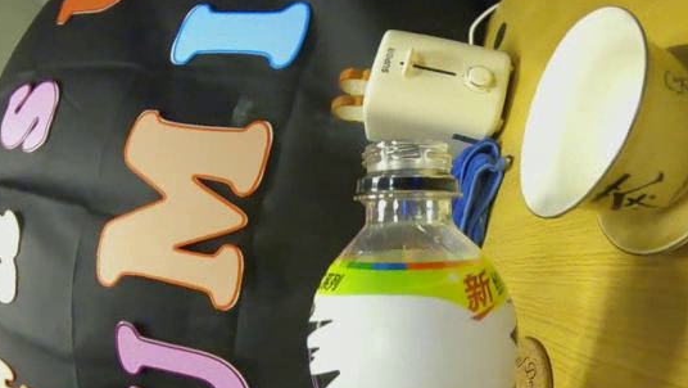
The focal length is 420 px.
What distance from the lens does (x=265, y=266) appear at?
68.7 centimetres

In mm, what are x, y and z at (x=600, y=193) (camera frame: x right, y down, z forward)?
(64, -3, 90)

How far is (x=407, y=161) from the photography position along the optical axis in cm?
10.0

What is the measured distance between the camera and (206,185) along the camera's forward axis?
0.72 metres

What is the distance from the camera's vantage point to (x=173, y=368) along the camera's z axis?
2.156ft

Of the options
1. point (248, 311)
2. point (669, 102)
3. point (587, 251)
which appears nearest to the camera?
point (669, 102)

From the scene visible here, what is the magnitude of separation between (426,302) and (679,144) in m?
0.08

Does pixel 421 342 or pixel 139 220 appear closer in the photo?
pixel 421 342

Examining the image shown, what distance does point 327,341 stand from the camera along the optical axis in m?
0.09

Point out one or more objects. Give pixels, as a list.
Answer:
- teacup (607,129)
- water bottle (412,368)

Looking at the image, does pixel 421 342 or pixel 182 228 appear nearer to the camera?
pixel 421 342

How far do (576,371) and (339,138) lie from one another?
2.113ft

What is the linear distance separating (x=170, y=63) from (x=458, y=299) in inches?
35.54

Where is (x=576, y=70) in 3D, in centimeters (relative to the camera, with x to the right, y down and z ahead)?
(7.9, -5.5, 12.5)

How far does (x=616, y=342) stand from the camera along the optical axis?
4.70 inches

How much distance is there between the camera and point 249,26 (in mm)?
790

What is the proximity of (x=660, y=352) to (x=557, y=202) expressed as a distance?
0.07 m

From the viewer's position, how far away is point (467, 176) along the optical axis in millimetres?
405
